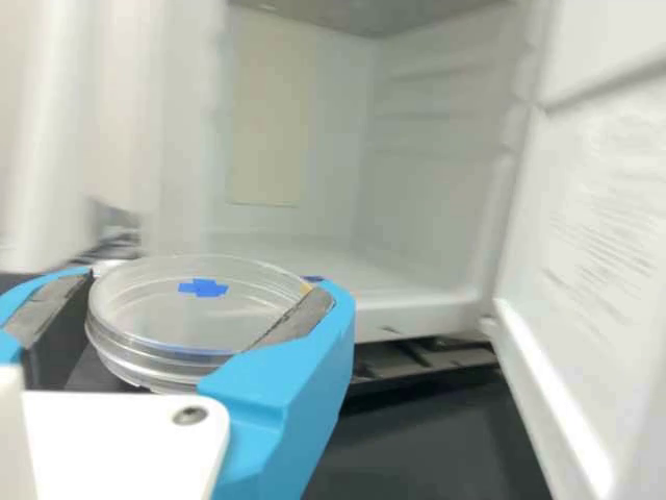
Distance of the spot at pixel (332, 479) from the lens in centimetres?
28.0 centimeters
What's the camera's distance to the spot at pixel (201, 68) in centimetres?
29.4 centimeters
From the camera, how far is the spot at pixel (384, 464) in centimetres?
30.0 centimeters
